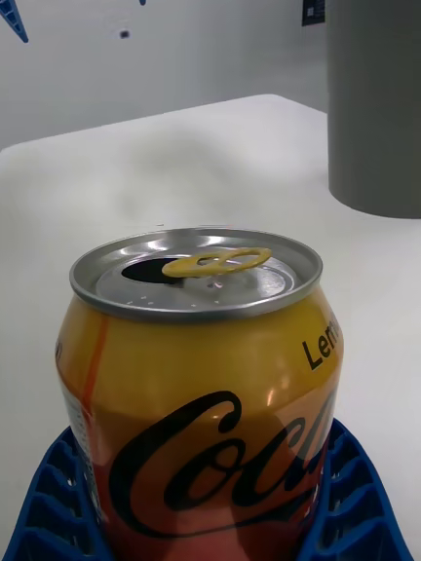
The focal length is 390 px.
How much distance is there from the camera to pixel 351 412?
0.725ft

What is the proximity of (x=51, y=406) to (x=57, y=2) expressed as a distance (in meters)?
1.465

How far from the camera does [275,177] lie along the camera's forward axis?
0.516 metres

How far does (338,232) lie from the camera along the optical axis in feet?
1.268

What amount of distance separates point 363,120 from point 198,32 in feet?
4.175

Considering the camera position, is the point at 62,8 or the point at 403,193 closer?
the point at 403,193

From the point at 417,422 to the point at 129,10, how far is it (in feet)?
5.020

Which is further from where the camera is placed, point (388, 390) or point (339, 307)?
point (339, 307)

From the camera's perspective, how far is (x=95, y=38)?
4.348ft

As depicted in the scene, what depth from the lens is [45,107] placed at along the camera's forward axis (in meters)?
1.392

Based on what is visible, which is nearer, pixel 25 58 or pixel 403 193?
pixel 403 193

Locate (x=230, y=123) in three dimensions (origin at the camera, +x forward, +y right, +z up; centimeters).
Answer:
(74.9, 3.9, 30.5)

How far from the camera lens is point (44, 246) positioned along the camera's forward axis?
1.374 ft

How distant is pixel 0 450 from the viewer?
21.9 centimetres

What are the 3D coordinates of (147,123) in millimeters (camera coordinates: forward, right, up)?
(813, -132, 332)

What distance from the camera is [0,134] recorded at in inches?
54.86

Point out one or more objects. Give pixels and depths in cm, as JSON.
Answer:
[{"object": "gray bin", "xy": [387, 94], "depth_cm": 33.2}]

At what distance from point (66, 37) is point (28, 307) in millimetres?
1333
